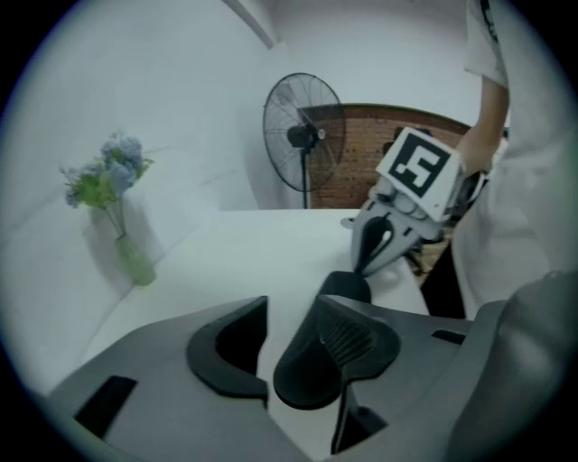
The depth at the surface at column 419, row 231 is 12.4 cm.
The depth at the surface at column 227, row 272 is 25.4 cm.
The depth at the surface at column 363, row 282 is 16.4 cm.
The depth at the surface at column 401, row 183 is 11.9 cm.
